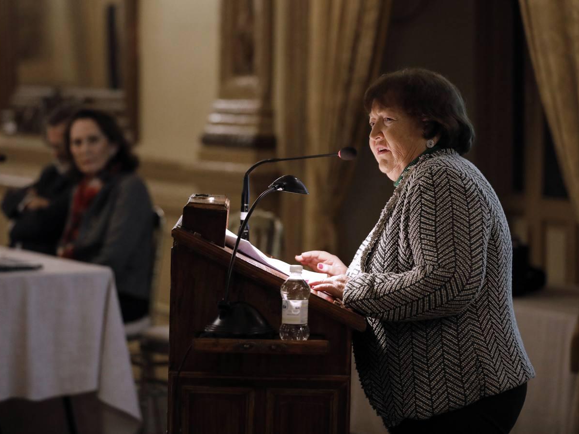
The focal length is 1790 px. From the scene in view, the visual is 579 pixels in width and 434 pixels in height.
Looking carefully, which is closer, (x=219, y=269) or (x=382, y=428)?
(x=219, y=269)

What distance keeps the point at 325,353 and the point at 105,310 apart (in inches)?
159

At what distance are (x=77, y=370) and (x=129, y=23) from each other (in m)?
5.25

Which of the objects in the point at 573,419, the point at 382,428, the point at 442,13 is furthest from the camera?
the point at 442,13

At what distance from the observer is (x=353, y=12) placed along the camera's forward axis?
8816 mm

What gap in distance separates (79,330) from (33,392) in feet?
1.20

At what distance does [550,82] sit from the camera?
22.8ft

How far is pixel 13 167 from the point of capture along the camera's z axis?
15355mm

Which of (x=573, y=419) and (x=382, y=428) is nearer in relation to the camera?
(x=573, y=419)

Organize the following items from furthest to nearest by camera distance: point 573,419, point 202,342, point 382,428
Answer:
point 382,428 > point 573,419 > point 202,342

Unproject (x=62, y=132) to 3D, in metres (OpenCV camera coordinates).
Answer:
(-1.34, -0.50, 10.57)

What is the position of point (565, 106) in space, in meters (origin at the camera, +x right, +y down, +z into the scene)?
(1.05, -0.42, 6.84)

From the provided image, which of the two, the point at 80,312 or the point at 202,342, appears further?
the point at 80,312

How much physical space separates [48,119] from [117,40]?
83.2 inches

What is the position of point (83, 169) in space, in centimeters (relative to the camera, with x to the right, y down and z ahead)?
(-111, -25, 960)

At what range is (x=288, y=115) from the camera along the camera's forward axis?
9.94m

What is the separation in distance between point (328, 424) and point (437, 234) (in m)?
0.52

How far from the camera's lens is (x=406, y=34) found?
9576 mm

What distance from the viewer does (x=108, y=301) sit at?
778 cm

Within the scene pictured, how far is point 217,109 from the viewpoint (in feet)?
35.3

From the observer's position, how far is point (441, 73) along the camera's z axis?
9765 millimetres

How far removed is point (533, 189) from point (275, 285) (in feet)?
22.9

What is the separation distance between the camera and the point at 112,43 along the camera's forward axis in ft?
43.4
